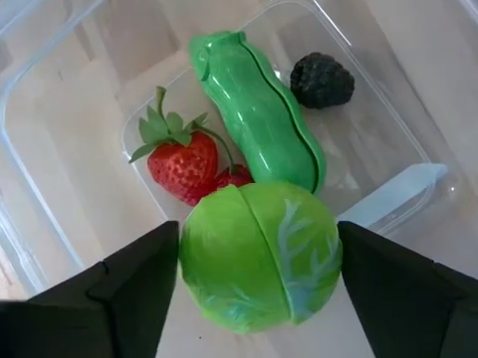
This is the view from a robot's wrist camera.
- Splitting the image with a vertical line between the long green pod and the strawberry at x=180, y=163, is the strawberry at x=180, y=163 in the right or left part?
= left
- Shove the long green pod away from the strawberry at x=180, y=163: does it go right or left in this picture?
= right
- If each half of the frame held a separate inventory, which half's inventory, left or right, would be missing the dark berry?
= left
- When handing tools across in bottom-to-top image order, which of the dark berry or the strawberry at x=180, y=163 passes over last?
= the dark berry
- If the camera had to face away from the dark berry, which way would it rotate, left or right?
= left
